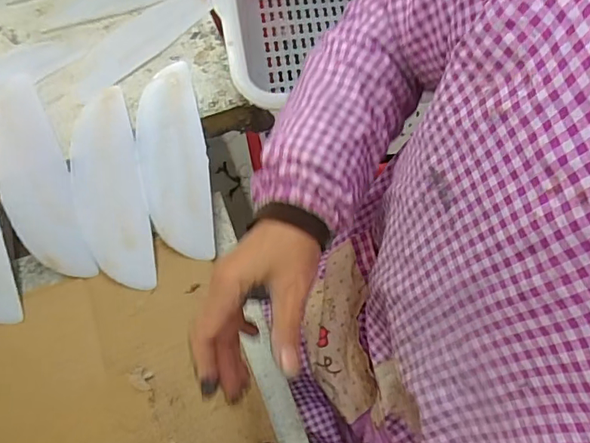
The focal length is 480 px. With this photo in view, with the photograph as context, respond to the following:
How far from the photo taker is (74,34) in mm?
620

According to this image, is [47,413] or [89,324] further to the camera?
[89,324]

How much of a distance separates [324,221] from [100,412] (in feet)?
0.936

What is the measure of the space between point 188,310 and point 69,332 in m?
0.124

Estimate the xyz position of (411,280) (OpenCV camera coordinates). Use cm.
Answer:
(7.8, 3.9, 32.2)

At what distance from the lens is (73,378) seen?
0.468 meters

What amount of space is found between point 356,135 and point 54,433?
375 mm

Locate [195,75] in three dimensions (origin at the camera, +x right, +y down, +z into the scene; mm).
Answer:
(-116, -170, 565)

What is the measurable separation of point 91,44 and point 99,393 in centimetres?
41.9

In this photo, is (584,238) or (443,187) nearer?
(584,238)

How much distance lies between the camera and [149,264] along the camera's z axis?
503mm

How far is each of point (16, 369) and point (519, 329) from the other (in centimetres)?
45.8

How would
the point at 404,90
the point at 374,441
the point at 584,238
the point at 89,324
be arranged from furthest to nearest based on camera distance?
the point at 89,324, the point at 374,441, the point at 404,90, the point at 584,238

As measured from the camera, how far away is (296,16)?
84.6cm

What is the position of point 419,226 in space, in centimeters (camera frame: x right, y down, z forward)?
(8.1, 0.3, 31.3)

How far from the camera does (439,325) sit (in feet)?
0.984

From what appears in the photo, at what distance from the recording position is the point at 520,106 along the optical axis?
0.224m

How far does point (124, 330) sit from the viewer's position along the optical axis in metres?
0.486

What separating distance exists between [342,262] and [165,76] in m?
0.287

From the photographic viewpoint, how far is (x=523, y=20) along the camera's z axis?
0.218m

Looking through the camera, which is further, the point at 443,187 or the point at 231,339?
the point at 231,339

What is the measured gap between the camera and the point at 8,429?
1.455 feet

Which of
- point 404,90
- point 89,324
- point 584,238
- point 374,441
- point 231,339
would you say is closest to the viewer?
point 584,238
